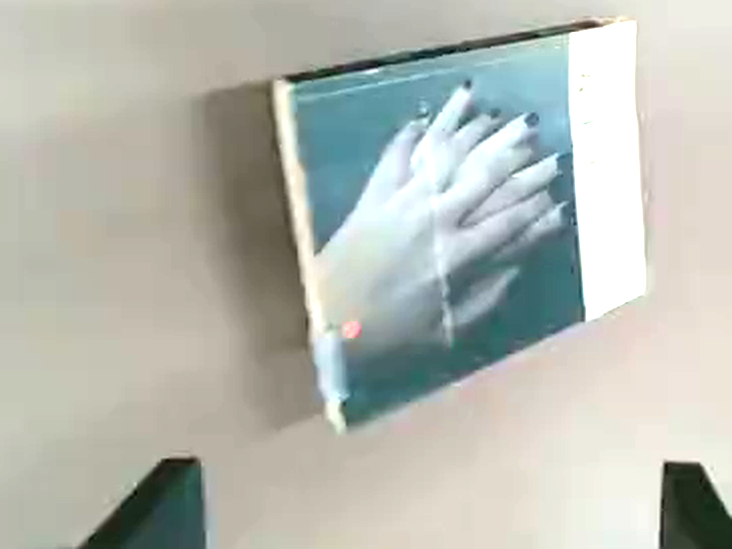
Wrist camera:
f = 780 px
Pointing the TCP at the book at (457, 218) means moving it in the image up.
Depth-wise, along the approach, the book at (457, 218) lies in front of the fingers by 231 millimeters.
